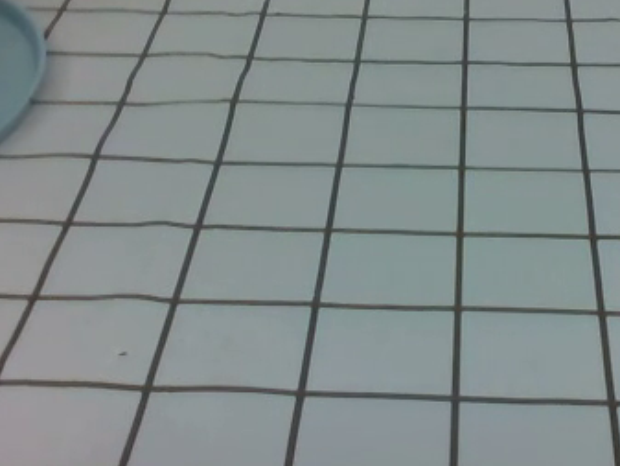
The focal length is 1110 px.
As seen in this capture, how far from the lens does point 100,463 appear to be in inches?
12.06

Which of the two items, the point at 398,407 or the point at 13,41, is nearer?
the point at 398,407

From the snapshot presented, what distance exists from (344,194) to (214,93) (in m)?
0.080

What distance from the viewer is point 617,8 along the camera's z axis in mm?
470

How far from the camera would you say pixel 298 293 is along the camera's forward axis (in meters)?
0.351

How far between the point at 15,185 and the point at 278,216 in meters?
0.093

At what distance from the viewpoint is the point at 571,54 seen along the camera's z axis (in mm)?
446

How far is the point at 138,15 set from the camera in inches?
18.83

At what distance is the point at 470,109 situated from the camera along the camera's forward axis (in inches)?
16.55

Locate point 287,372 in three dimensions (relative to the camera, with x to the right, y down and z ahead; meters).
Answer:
(-0.006, 0.041, 0.327)

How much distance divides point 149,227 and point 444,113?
12.0cm

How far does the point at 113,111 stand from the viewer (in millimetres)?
428

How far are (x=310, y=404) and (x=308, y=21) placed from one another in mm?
207

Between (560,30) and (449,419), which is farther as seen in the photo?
(560,30)

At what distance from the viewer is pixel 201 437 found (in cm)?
31.1

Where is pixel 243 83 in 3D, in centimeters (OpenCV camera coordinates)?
(-2.6, -5.8, 43.9)

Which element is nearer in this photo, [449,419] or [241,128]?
[449,419]

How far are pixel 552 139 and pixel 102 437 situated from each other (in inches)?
7.69

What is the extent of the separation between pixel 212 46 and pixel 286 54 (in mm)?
31

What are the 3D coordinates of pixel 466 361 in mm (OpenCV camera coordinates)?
(46, 38, 326)

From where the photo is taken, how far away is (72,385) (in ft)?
1.073
